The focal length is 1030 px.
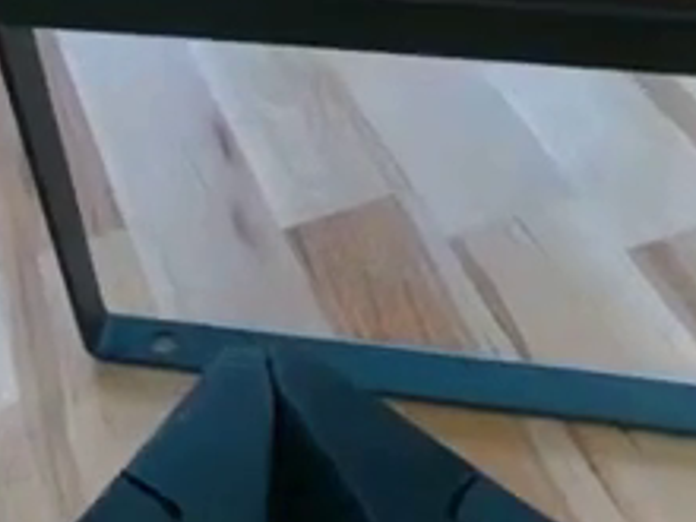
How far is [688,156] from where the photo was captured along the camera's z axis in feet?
1.119

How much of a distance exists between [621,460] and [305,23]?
151 mm

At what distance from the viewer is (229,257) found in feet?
1.008

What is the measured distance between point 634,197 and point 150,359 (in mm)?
155

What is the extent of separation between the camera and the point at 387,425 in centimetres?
8.6

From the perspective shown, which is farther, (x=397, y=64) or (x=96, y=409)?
(x=397, y=64)

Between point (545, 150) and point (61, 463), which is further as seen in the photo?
point (545, 150)

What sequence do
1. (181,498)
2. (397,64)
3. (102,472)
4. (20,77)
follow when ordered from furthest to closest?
(397,64)
(102,472)
(20,77)
(181,498)

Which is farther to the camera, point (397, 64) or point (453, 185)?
point (397, 64)

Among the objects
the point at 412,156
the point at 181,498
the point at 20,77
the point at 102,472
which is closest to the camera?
the point at 181,498

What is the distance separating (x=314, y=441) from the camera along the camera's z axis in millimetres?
83

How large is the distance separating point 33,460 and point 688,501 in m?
0.163

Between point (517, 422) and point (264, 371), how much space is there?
0.190 m

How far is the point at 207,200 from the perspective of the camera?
0.321 m

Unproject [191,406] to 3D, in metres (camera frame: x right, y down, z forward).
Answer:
(-0.014, 0.012, 0.088)

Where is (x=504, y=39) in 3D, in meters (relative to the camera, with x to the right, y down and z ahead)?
(0.026, -0.037, 0.176)

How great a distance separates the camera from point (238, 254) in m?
0.308

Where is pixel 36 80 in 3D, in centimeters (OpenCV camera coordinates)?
(-6.6, -3.8, 20.9)

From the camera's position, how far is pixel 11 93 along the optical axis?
20.3 centimetres

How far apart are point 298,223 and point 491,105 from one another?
8.2cm

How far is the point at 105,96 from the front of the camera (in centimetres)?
34.9

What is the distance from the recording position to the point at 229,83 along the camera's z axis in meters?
0.355

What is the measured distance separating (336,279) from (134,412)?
0.234 ft
